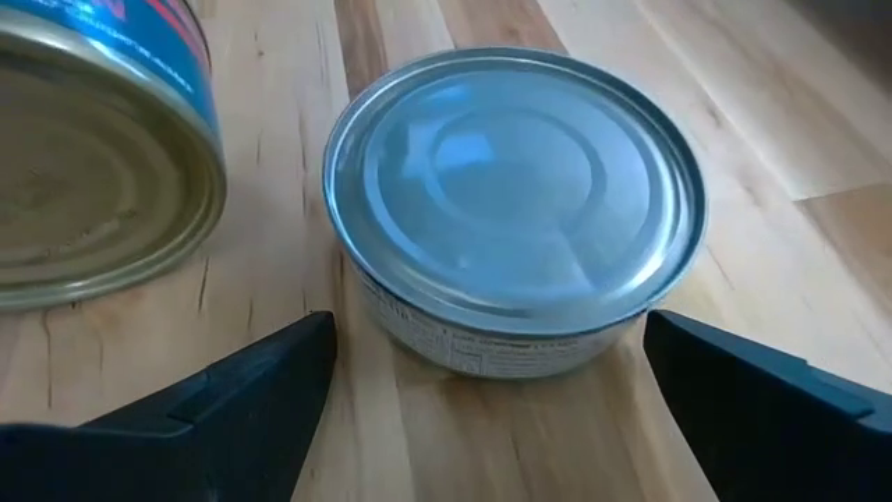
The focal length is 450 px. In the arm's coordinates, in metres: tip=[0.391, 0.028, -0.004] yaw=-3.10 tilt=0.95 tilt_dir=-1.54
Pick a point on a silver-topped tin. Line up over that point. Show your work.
Silver-topped tin: pixel (517, 209)
Where the gripper would land: (495, 327)
Gap right in the image ≈ 0.003 m
Gap up in the image ≈ 0.015 m
Image right, in the arm's axes = (cos(yaw), sin(yaw)) = (cos(-3.10), sin(-3.10)) = (-0.999, -0.042)
Image up, in the arm's axes = (-sin(yaw), cos(yaw)) = (0.042, -0.999)
Move = gap right × image right + gap up × image up = 0.003 × (-0.999, -0.042) + 0.015 × (0.042, -0.999) = (-0.002, -0.015) m
Target = tip + move = (0.391, 0.028) + (-0.002, -0.015) = (0.389, 0.013) m
Distance to move = √((-0.002)² + (-0.015)²) = 0.015 m
Lined up before the move (within 0.02 m)? 0.015 < 0.02, so yes
